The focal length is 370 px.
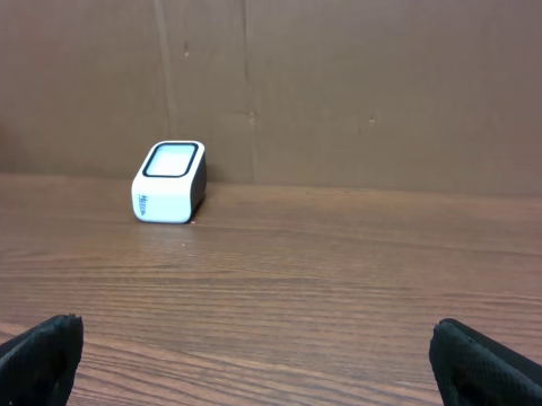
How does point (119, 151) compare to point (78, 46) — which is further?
point (119, 151)

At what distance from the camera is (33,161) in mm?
740

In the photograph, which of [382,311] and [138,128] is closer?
[382,311]

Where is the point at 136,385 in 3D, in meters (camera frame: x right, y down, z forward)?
(-0.108, 0.145, 0.287)

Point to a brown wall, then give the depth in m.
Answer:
[352,91], 0.556 m

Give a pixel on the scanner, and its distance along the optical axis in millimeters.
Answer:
[171, 184], 505 millimeters

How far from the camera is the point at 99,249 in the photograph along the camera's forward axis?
47.0 cm

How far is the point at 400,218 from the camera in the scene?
52.0cm

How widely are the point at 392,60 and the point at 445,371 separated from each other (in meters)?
0.518

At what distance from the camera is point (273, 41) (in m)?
0.548

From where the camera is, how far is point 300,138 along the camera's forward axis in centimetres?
60.2

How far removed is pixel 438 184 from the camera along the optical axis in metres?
0.588

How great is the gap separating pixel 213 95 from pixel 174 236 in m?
0.251

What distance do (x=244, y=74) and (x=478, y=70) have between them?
0.335 meters

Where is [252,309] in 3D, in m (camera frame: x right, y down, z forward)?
(-0.019, 0.105, 0.362)

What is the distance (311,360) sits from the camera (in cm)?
30.6

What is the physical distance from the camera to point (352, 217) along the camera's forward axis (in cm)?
52.8

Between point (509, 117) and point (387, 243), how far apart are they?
26.6 centimetres

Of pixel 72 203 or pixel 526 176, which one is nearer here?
pixel 526 176
